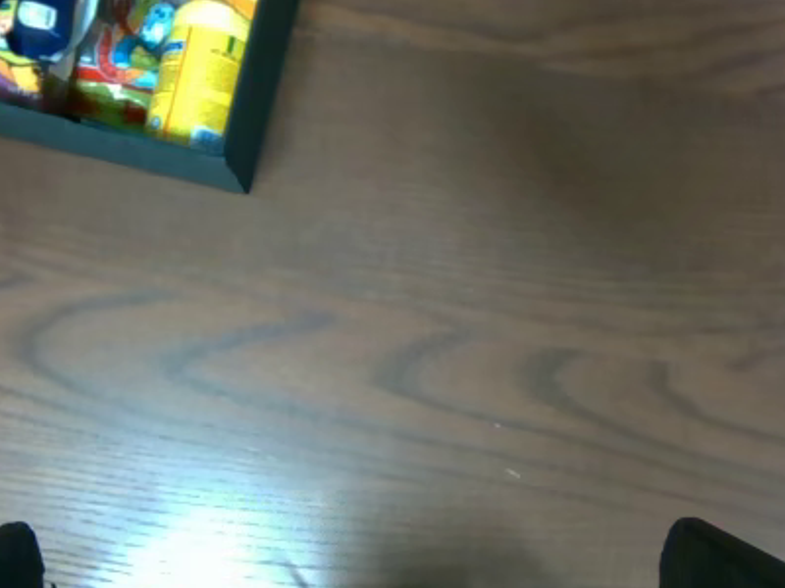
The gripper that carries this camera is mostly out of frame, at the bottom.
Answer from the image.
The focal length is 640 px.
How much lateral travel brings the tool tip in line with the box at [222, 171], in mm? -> Left by 71 millimeters
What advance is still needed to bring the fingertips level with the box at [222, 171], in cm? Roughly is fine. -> 30 centimeters
